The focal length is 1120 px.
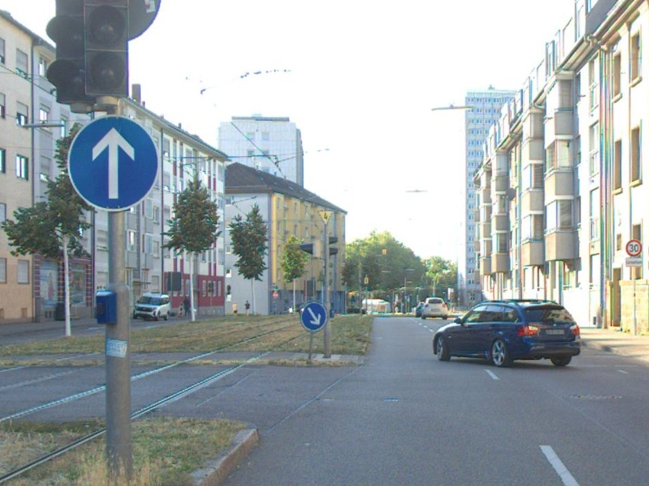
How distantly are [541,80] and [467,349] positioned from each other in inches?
1639

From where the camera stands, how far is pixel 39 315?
6563cm

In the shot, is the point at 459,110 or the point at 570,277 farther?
the point at 570,277

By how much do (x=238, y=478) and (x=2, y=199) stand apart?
54.2 metres

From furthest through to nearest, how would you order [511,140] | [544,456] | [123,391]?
[511,140] > [123,391] > [544,456]

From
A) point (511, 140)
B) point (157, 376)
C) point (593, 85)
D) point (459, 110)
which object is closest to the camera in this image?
point (157, 376)

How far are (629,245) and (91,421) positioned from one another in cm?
2894

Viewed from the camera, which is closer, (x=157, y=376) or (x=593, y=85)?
(x=157, y=376)

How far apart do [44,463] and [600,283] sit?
3869 cm

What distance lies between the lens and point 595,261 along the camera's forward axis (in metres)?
48.0

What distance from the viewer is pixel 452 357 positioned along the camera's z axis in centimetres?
2655

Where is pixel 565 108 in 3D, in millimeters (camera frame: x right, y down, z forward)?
(11546, -6172, 53359)

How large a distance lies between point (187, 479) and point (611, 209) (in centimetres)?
3918

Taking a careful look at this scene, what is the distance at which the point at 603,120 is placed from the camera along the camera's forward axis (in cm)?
4583

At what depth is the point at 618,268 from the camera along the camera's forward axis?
44.2 meters

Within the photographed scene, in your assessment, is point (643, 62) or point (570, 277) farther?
point (570, 277)

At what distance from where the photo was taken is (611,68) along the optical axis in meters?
44.8

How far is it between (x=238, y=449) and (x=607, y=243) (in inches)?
1456

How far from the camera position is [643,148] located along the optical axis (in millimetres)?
39295

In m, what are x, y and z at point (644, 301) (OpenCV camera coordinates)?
(11.27, 1.96, 38.75)

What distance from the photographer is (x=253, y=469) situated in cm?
966

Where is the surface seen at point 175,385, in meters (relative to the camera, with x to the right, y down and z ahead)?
(-2.40, 2.21, 18.31)

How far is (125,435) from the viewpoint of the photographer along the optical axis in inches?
457
